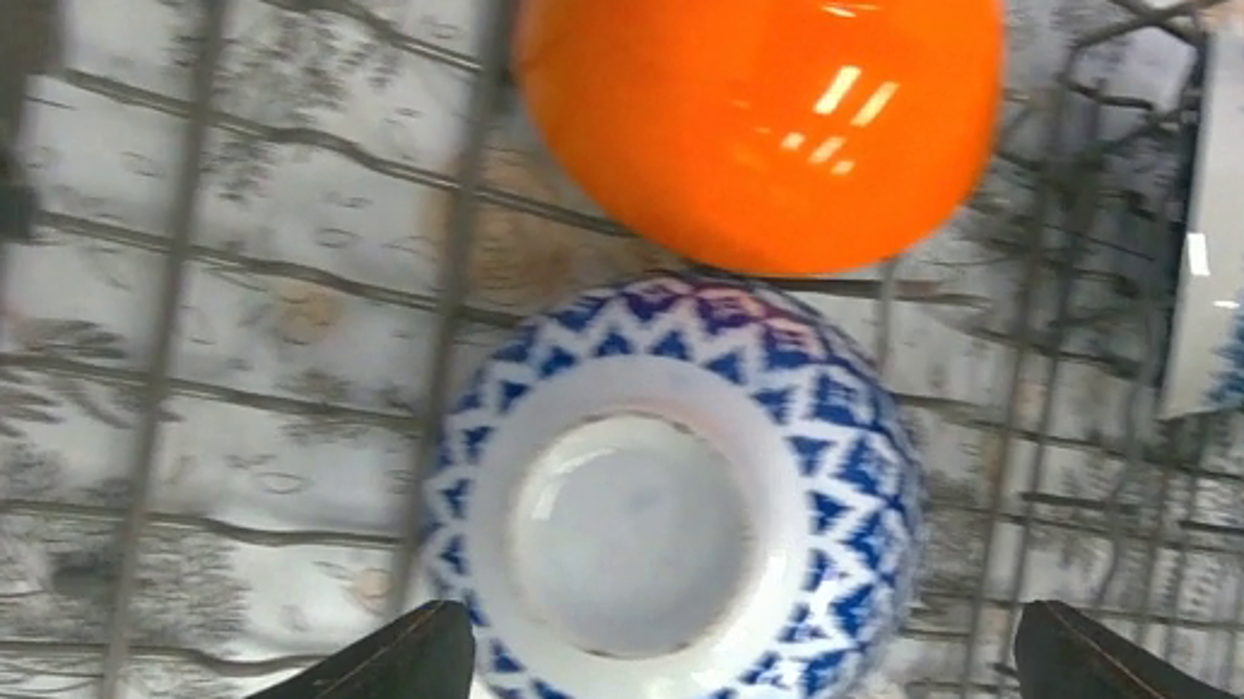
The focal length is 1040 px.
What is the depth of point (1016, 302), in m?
0.34
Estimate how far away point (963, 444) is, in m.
0.34
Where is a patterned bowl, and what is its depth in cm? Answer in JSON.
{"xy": [678, 480], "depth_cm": 19.2}
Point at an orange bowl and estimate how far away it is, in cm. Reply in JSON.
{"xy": [755, 49], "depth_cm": 20.4}
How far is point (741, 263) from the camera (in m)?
0.23
